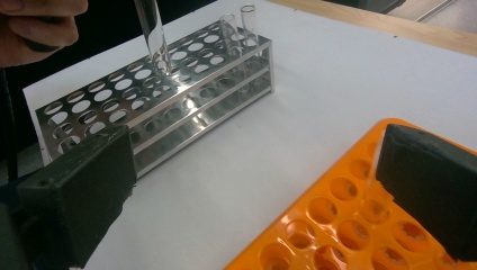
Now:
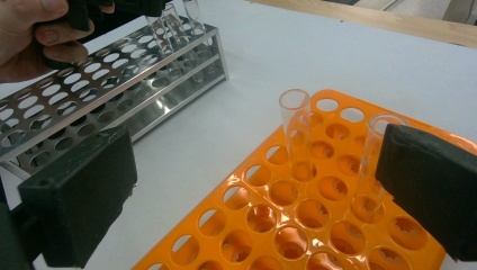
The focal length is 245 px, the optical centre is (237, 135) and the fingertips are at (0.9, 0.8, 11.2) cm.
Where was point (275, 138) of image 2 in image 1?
[339, 169]
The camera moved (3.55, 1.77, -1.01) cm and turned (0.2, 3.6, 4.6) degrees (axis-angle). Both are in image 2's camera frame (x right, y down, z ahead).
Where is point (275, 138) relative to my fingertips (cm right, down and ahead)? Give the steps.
Same point in image 1: (339, 169)
Lens distortion: small
Without the rotation = (339, 169) rotated by (-0.2, -3.6, -4.6) degrees = (324, 162)
Shift in x = 324 - 275 = 49 px
Pixels from centre = 324 - 237 = 87 px
Depth = (focal length * move right - pixels from centre * move ahead) / shift = (245 * 3.55 - 87 * (-1.01)) / 49 = (869.75 - (-87.87)) / 49 = 957.62 / 49 = 19.5 cm
Right of the camera = (x - centre x) * depth / focal length = (275 - 237) * 19.5 / 245 = 3.0 cm
Down from the camera = (y - centre y) * depth / focal length = (138 - 135) * 19.5 / 245 = 0.2 cm
From the fingertips = (right, down, depth) - fingertips = (3.0, 0.2, 19.5) - (0.9, 0.8, 11.2) = (2.1, -0.6, 8.3) cm
Between the fingers? no
